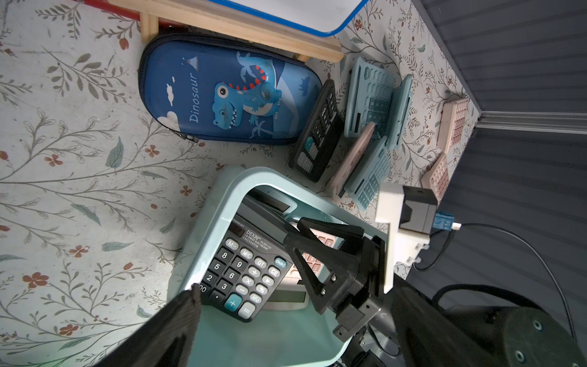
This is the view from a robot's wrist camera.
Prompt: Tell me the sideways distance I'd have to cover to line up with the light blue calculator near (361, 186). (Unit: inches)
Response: Right: 5.5 in

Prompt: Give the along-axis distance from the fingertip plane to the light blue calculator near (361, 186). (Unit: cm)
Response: 30.5 cm

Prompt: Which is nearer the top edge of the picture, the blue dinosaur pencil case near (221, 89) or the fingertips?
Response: The blue dinosaur pencil case near (221, 89)

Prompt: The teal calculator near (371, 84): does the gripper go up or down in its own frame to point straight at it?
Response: Up

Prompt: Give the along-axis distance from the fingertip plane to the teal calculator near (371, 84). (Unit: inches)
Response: 13.6 in

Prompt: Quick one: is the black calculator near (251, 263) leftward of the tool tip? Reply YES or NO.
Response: YES

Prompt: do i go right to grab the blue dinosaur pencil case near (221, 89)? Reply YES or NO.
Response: NO

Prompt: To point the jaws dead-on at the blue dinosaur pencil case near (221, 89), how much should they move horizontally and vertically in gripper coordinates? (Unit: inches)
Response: Left: 3.3 in; up: 2.8 in

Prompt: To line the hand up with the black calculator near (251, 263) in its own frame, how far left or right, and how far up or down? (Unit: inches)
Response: Left: 2.1 in; down: 4.6 in

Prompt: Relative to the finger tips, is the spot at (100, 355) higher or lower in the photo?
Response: Lower

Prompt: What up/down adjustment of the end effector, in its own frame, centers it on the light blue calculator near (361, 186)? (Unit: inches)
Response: Down: 4.1 in

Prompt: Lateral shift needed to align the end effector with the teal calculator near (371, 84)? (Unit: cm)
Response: Right: 14.4 cm

